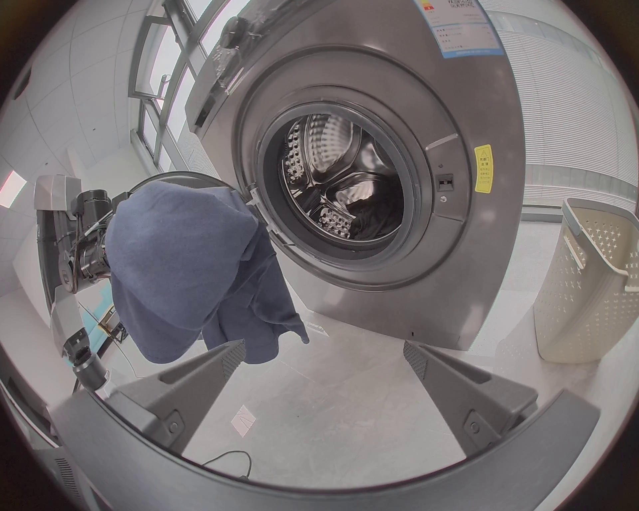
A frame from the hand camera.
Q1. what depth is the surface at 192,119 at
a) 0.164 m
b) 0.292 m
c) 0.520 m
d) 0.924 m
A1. b) 0.292 m

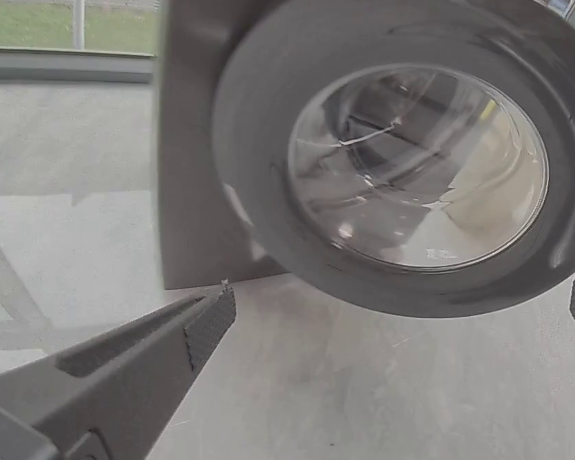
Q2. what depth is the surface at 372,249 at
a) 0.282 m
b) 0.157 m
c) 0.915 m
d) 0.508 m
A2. d) 0.508 m

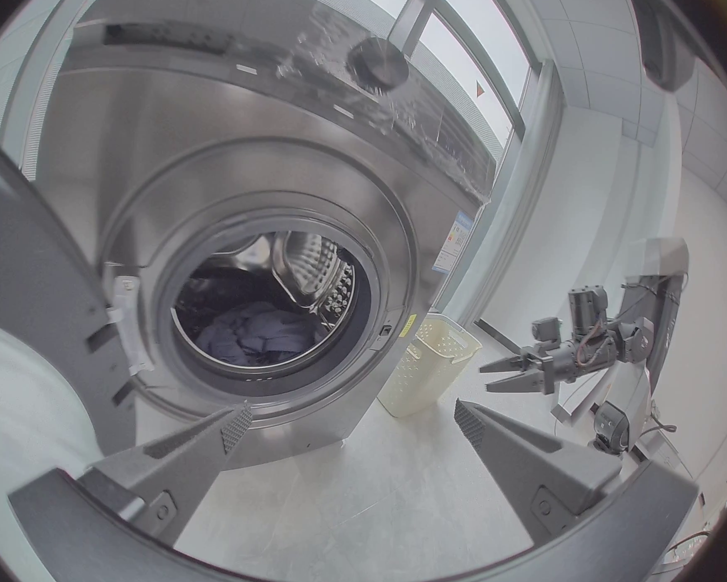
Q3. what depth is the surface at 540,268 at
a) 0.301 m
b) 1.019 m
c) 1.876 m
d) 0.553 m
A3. c) 1.876 m

